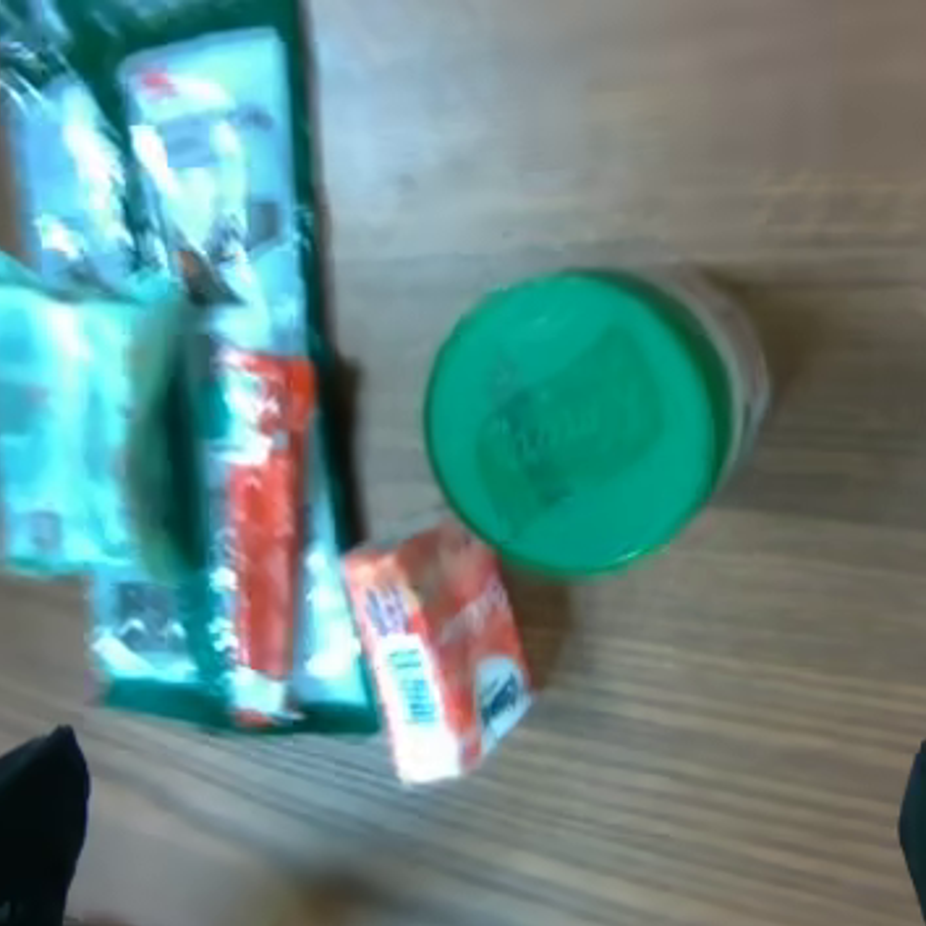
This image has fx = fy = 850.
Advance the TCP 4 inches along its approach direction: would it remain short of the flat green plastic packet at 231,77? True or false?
true

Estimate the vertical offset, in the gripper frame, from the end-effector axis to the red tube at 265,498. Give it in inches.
down: 2.4 inches

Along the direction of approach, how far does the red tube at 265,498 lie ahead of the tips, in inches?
7.6 inches

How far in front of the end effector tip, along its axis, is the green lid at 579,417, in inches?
3.7 inches

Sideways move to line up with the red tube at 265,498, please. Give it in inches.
left: 3.2 inches

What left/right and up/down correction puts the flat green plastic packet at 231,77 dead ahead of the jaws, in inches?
left: 3.4 inches; up: 2.9 inches

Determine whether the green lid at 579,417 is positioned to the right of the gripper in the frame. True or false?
true

